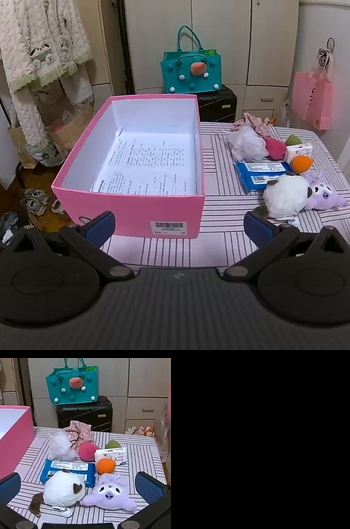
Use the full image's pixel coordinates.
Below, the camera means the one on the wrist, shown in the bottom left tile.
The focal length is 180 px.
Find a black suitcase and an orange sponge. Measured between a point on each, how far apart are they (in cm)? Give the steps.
Black suitcase: at (85, 414), depth ≈ 109.7 cm
Orange sponge: at (105, 466), depth ≈ 40.8 cm
Gap across the image ≈ 19.9 cm
Depth gap = 109.7 − 40.8 = 68.9 cm
Total distance = √(gap across the image² + depth gap²) = √(19.9² + 68.9²) = 71.7 cm
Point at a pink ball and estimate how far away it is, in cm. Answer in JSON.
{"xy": [88, 451], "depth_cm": 46.1}
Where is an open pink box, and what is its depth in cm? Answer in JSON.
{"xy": [1, 450], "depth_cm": 38.4}
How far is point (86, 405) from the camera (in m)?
1.102
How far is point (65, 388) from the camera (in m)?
1.054
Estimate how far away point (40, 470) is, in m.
0.450
